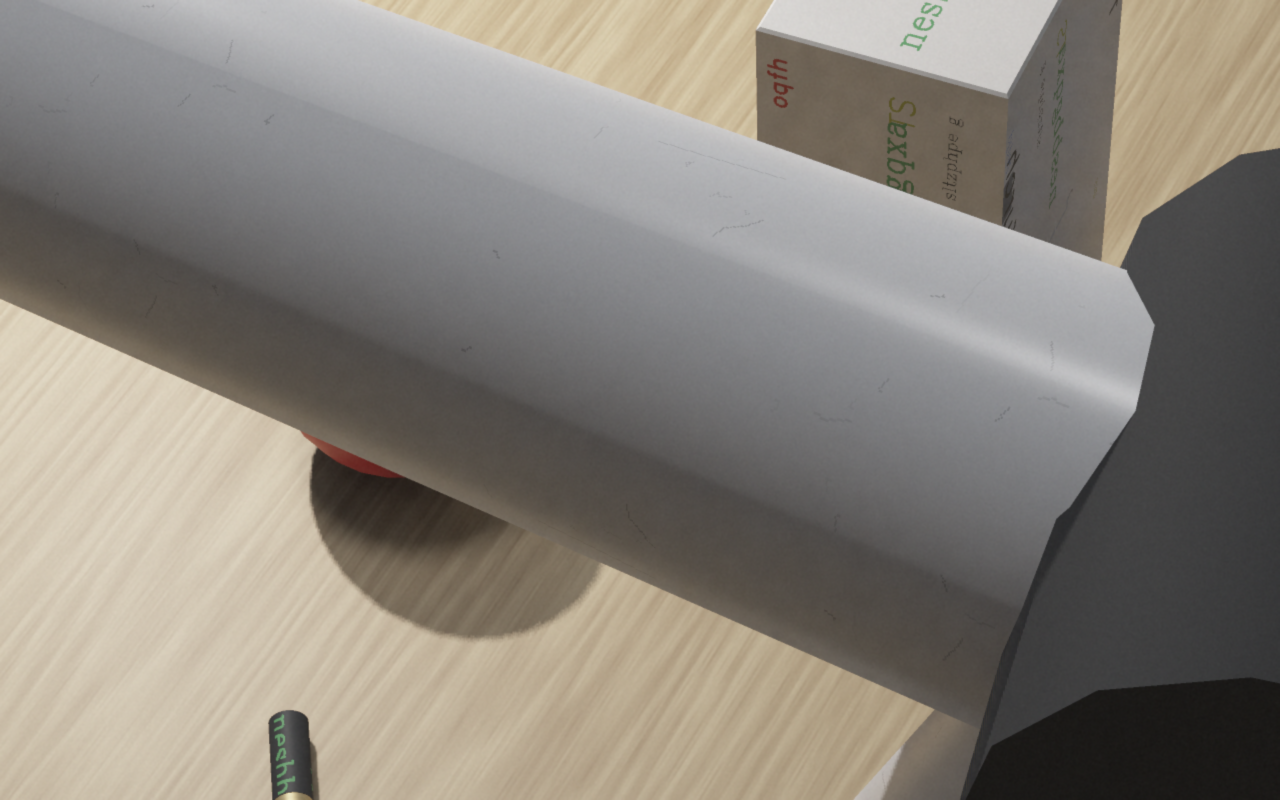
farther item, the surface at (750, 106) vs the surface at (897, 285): the surface at (750, 106)
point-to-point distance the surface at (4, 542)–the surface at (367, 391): 0.50 m
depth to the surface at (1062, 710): 0.44 m
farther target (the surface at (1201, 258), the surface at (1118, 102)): the surface at (1118, 102)
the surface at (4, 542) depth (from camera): 1.03 m
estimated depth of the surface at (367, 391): 0.54 m
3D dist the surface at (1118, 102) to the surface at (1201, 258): 0.65 m
